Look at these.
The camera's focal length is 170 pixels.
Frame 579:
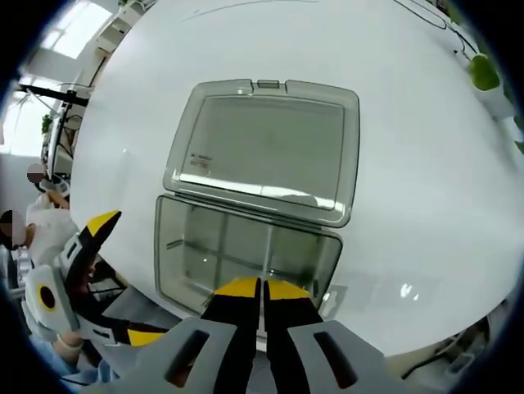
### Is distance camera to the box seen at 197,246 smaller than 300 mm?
Yes

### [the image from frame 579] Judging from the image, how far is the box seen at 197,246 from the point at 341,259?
154 mm

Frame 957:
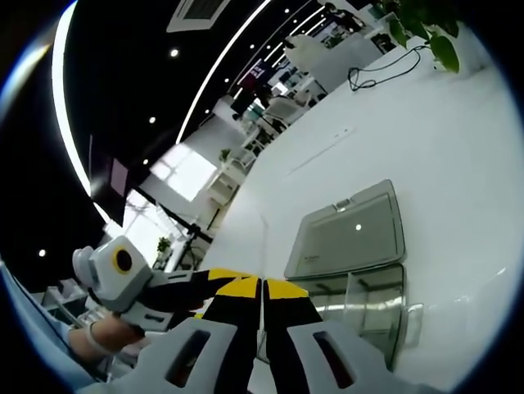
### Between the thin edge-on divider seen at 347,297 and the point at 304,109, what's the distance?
2040 mm

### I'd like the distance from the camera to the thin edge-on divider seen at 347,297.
123 mm

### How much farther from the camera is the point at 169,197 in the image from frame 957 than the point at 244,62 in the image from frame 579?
4227 mm

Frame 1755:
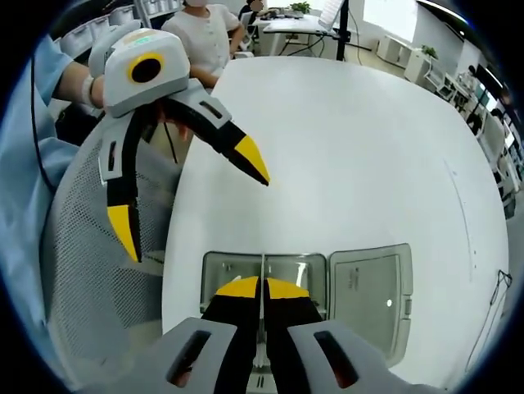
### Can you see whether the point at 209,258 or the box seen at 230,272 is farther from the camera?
The box seen at 230,272

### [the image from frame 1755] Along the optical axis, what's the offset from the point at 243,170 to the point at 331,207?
45 mm

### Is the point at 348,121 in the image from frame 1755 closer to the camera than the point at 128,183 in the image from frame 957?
Yes

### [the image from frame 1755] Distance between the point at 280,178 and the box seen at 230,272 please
137 mm

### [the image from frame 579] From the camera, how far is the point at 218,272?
178 mm

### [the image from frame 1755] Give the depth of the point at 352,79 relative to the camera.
357 mm

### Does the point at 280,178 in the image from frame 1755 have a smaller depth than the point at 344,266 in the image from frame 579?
No

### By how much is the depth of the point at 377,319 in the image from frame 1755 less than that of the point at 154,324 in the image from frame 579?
73 mm

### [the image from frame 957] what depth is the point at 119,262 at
121 mm

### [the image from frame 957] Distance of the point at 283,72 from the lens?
4456 mm

